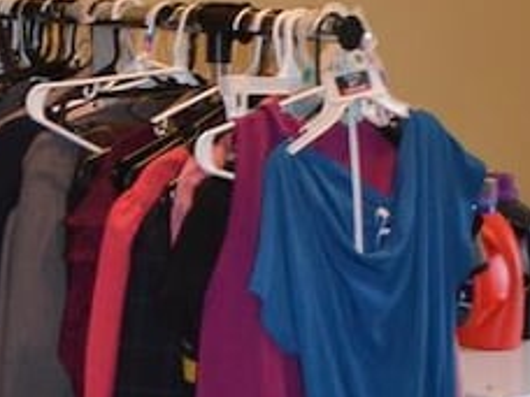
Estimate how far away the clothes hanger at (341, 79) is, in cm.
213.3
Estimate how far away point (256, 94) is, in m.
2.162
